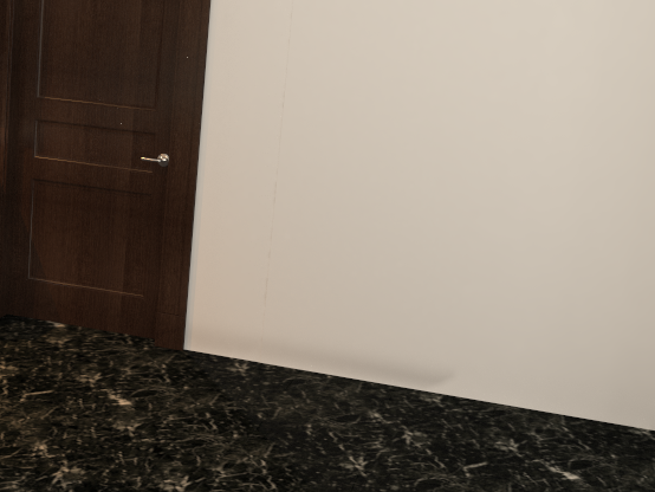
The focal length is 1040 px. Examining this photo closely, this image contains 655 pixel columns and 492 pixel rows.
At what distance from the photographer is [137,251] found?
519 centimetres

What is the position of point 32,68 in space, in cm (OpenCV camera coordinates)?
(-148, -89, 510)

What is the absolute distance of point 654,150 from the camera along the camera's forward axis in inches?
179

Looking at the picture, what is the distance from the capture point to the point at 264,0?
15.6 ft

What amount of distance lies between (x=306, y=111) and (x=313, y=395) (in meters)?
1.29

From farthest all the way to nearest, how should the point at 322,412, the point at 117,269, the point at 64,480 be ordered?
the point at 117,269, the point at 322,412, the point at 64,480

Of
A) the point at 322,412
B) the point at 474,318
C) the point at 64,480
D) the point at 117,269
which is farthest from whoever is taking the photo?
the point at 117,269

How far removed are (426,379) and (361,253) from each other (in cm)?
66

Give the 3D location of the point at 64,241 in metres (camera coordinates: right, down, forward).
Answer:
(-1.35, -0.02, 5.26)

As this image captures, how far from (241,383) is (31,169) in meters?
1.57

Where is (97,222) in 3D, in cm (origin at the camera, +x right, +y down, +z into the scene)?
(-116, -12, 521)

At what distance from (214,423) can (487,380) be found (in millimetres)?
1341

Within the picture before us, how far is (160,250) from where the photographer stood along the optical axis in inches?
203

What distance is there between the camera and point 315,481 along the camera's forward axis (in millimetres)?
3839

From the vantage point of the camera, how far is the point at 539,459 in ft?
14.1

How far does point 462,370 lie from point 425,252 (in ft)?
1.89

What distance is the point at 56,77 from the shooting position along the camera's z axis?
16.7 ft

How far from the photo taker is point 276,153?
16.0 feet

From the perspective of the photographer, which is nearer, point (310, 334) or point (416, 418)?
point (416, 418)

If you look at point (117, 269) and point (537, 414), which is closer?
point (537, 414)

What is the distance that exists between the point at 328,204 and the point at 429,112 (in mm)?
627

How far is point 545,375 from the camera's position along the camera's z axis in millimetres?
4813
